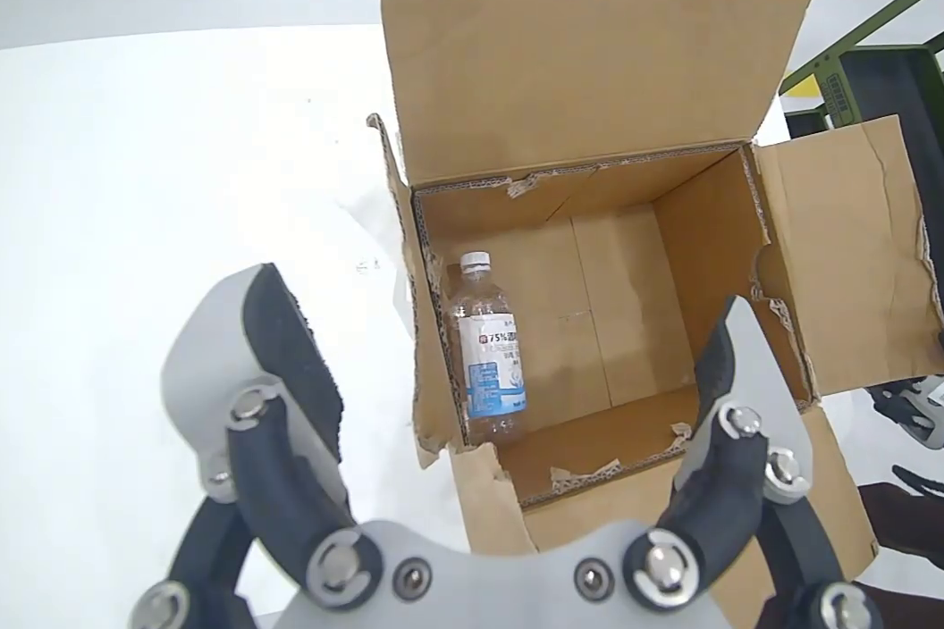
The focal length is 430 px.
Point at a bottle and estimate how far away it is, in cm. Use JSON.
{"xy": [482, 318], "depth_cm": 40.3}
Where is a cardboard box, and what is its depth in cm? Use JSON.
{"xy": [577, 135], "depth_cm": 31.9}
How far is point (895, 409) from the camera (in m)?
0.393
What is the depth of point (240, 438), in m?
0.075
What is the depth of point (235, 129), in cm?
43.6
